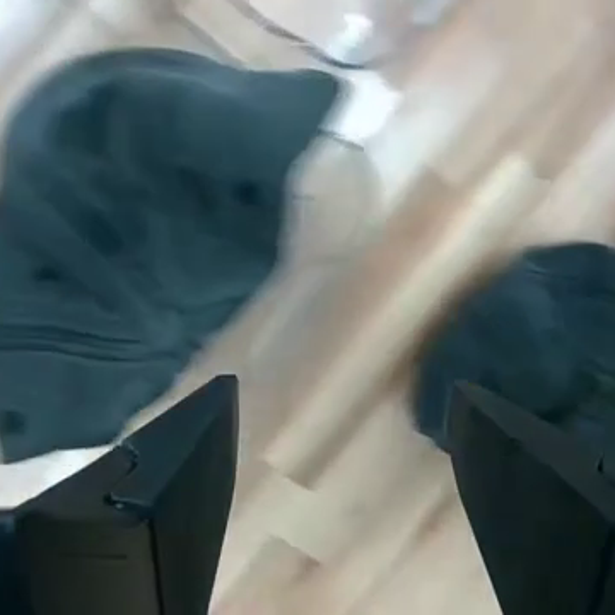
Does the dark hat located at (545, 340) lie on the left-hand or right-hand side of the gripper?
right
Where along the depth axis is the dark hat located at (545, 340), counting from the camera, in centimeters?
38.5cm
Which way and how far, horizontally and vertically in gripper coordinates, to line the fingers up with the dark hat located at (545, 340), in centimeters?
right 15.5cm / down 9.5cm
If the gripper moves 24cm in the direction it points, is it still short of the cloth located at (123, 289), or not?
no
